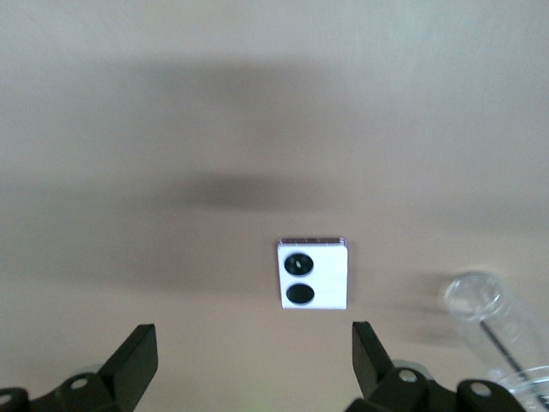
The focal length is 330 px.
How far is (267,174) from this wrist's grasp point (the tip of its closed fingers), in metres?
0.194

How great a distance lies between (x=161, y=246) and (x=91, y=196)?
0.095m

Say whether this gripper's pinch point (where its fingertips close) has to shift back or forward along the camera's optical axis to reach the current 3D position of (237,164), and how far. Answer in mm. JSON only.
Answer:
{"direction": "forward", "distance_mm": 170}

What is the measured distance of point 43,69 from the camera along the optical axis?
31.6cm

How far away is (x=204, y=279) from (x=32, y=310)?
264mm

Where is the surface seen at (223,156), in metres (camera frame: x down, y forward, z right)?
(-0.051, 0.332, -0.053)

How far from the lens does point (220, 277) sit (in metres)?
0.394

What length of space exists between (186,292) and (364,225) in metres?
0.230

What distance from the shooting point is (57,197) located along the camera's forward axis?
0.374 m

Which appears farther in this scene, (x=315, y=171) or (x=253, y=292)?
(x=253, y=292)

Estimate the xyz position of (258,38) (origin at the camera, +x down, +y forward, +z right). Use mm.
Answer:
(-146, 284, -15)

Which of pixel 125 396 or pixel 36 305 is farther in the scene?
pixel 36 305

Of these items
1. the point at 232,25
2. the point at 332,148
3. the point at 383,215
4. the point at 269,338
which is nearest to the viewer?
the point at 232,25

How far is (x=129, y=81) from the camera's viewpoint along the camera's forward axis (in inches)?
12.27

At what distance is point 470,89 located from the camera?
28.1cm

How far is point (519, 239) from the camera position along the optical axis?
0.332 metres

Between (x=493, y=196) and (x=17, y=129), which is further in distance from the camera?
(x=17, y=129)

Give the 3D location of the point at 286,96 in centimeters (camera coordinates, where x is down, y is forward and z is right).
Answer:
(-10.1, 30.1, 0.9)

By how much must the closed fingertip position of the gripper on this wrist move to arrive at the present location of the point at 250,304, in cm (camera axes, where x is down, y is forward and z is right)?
(5.9, 24.2, -2.0)

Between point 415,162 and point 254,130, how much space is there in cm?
15.6

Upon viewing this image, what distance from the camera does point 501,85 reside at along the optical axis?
0.277m

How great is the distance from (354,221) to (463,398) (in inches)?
10.06

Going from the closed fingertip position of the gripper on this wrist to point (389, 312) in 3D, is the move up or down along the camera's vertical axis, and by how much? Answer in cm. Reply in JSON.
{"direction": "down", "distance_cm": 6.3}

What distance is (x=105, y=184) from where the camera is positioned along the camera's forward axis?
0.360 m

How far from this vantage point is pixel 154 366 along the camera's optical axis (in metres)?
0.144

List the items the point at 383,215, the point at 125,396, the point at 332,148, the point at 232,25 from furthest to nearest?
the point at 383,215
the point at 332,148
the point at 232,25
the point at 125,396

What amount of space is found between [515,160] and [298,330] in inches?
11.74
